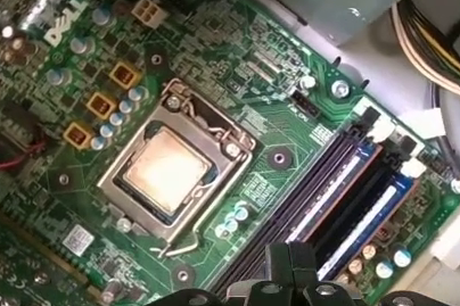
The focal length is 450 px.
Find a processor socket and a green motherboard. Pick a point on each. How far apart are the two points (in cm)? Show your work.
Processor socket: pixel (174, 171), depth ~ 21.1 cm
Green motherboard: pixel (131, 42), depth ~ 21.4 cm
Gap in the image plane ~ 6.5 cm
Depth gap = 21.4 - 21.1 = 0.3 cm
Total distance = sqrt(gap in the image plane**2 + depth gap**2) = sqrt(6.5**2 + 0.3**2) = 6.5 cm
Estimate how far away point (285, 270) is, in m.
0.13
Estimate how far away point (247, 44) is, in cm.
21.2
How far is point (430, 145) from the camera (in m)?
0.21
